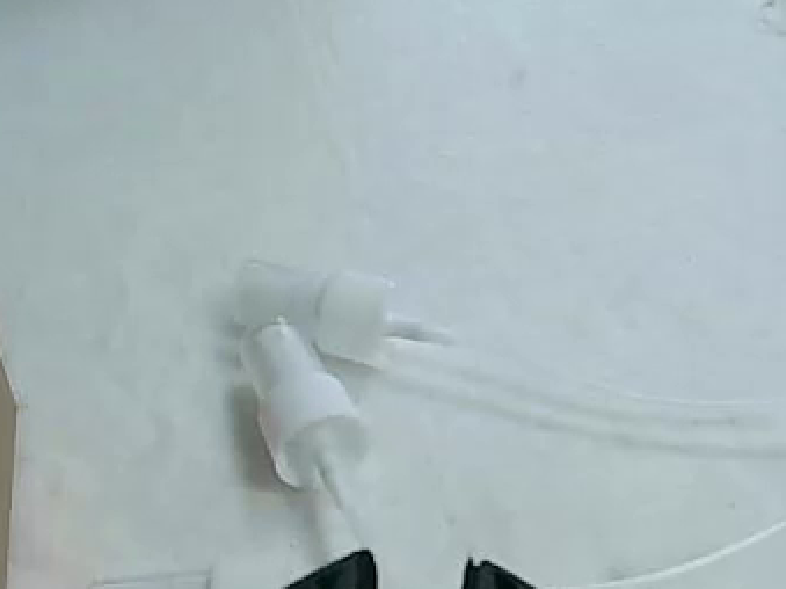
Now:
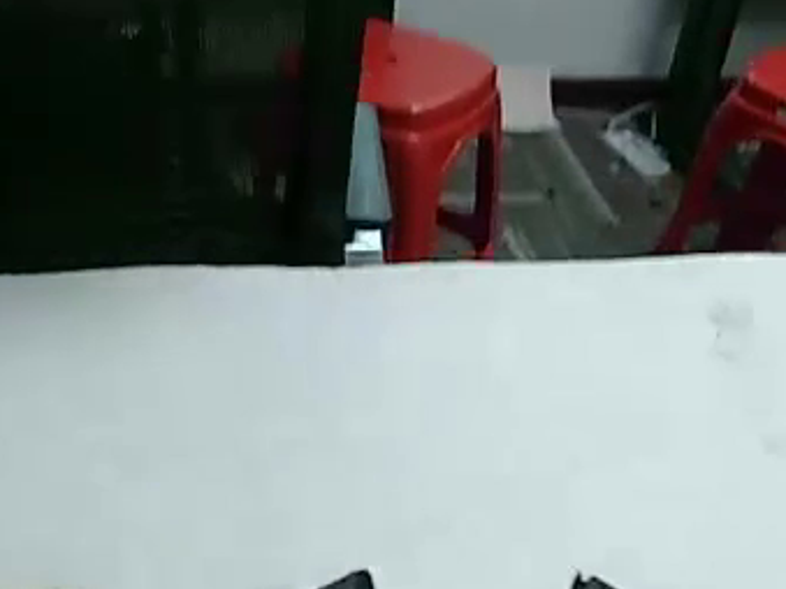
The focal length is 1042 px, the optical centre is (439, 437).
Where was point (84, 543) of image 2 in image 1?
out of view
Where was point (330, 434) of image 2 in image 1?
[303, 125]
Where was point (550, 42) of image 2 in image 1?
out of view
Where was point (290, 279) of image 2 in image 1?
out of view
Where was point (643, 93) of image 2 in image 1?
out of view
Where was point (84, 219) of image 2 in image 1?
out of view
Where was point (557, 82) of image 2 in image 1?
out of view
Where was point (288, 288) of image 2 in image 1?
out of view
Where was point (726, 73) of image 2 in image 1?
out of view
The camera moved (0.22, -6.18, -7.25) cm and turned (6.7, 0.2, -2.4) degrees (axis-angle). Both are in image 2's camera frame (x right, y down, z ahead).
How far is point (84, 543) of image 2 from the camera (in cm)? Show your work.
Match in image 1: out of view, so can't triangulate
Depth by eye: about 37.1 cm
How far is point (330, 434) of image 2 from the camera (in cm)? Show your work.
Match in image 1: (303, 125)
Lens distortion: small
Without the rotation = (303, 125) rotated by (-6.7, -0.2, 2.4) degrees = (313, 248)
Disparity in y = 248 - 434 = -186 px
Pixels from centre = 248 - 437 = -189 px
Depth = (focal length * move down - pixels from centre * move ahead) / disparity = (1042 * (-6.18) - (-189) * (-7.25)) / (-186) = (-6439.56 - 1370.25) / (-186) = -7809.81 / (-186) = 42.0 cm
